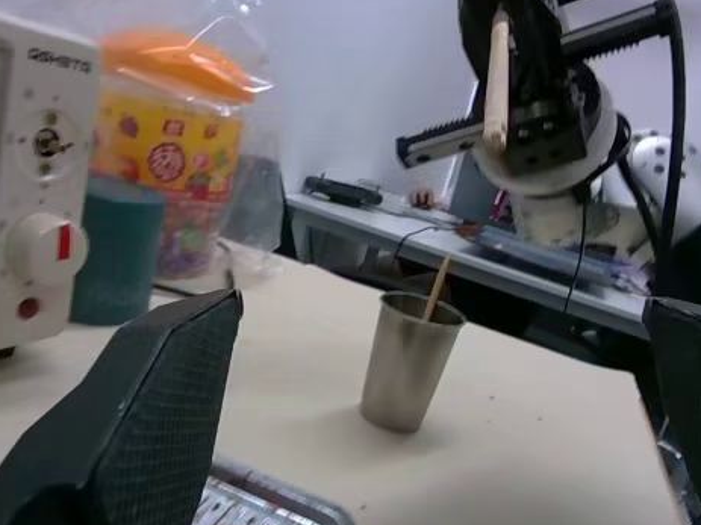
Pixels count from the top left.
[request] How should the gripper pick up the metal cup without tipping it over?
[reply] Grip both sides gently and lift straight up.
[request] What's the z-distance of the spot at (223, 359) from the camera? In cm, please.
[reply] 9.4 centimetres
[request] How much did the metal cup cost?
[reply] I can't tell the cup's price from the photo.
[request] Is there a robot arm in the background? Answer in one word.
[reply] Yes
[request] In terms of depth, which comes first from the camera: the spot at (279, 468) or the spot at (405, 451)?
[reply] The spot at (279, 468)
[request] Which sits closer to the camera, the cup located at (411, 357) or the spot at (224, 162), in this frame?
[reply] The cup located at (411, 357)
